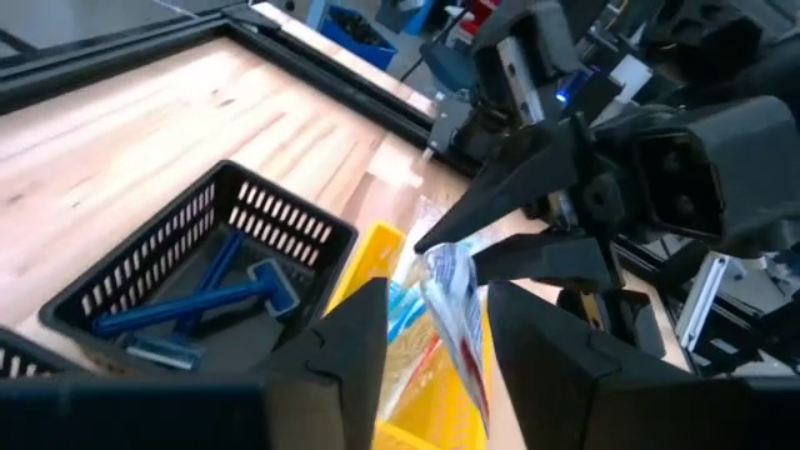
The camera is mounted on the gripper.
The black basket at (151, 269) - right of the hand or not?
no
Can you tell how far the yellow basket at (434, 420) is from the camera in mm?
approximately 281 millimetres
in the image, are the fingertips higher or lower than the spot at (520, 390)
higher
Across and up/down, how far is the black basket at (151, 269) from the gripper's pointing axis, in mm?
left by 164 millimetres; down by 51 millimetres
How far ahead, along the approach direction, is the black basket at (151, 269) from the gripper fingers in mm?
approximately 125 millimetres
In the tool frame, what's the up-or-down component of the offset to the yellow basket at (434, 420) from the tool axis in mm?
down by 165 millimetres
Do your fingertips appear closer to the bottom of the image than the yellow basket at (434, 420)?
no
